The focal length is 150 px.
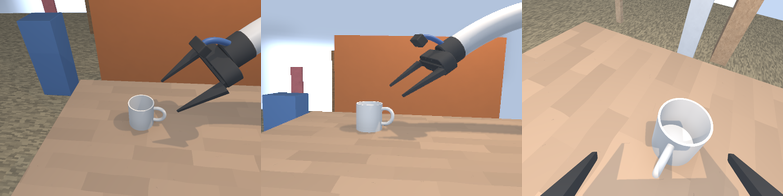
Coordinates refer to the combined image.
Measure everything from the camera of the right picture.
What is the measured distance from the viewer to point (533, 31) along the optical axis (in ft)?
6.735

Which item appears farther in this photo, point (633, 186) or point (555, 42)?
point (555, 42)

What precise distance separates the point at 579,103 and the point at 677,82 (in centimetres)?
21.8

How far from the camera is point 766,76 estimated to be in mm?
1984

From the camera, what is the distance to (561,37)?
0.426 m

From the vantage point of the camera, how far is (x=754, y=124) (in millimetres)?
305

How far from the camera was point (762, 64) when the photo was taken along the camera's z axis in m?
2.168

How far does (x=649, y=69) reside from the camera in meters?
0.379

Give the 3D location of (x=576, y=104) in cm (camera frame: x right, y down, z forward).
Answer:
(-14.6, 1.2, 28.8)

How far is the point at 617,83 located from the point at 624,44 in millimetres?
166

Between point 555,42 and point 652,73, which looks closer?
point 652,73

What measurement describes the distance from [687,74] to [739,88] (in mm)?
132

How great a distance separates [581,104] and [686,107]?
0.197 metres

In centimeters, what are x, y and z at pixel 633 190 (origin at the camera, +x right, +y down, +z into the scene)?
(-2.7, 12.8, 20.7)

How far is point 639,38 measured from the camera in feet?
7.385

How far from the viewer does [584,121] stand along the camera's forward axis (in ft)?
0.872

